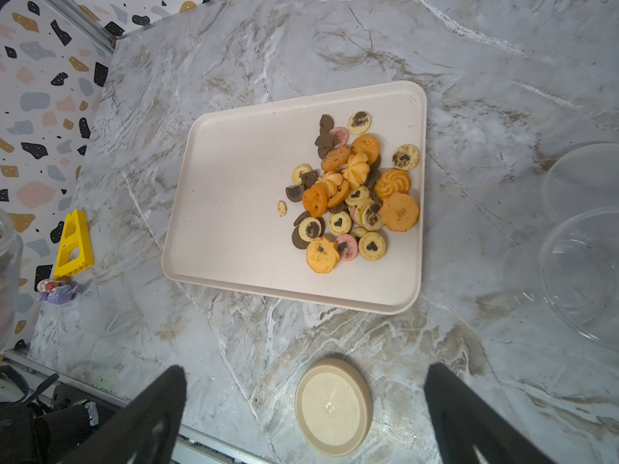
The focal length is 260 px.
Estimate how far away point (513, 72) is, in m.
0.294
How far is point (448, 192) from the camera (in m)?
0.291
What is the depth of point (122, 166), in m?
0.531
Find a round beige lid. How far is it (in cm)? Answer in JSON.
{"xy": [334, 397], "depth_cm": 27.1}
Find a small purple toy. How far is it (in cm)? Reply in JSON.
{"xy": [55, 292], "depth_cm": 47.8}
